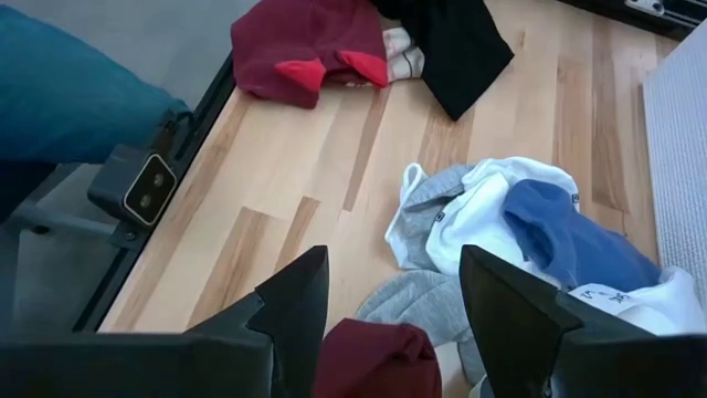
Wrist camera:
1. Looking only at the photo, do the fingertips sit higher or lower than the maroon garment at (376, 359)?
Higher.
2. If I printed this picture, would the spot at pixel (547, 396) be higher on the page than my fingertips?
No.
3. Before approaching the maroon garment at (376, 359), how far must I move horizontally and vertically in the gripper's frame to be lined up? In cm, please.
Left by 0.1 cm / down by 10.3 cm.
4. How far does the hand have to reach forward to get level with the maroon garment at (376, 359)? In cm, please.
~6.5 cm.
